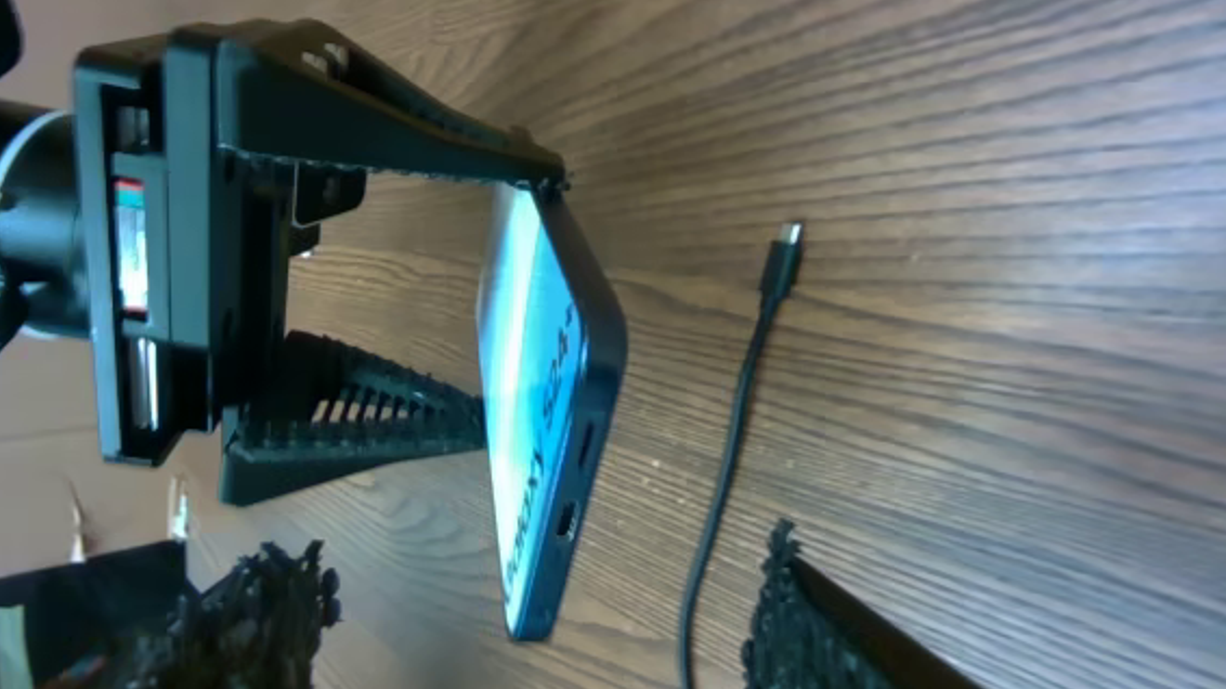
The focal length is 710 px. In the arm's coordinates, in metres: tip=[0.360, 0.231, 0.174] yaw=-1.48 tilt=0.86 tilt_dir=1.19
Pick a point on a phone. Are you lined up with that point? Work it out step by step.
Phone: at (570, 410)
Going straight down, the gripper lands at: (958, 410)
Offset right in the picture ≈ -0.011 m
Offset up in the picture ≈ 0.020 m
Picture right, in the arm's axes = (cos(yaw), sin(yaw)) = (cos(-1.48), sin(-1.48)) = (0.091, -0.996)
Picture up, in the arm's axes = (-sin(yaw), cos(yaw)) = (0.996, 0.091)
Move = offset right · picture right + offset up · picture up = -0.011 · (0.091, -0.996) + 0.020 · (0.996, 0.091) = (0.019, 0.013) m
Target = tip + move = (0.360, 0.231) + (0.019, 0.013) = (0.379, 0.244) m
Distance to move = √(0.019² + 0.013²) = 0.023 m
Lined up (within 0.02 m)? 0.023 ≥ 0.02, so no
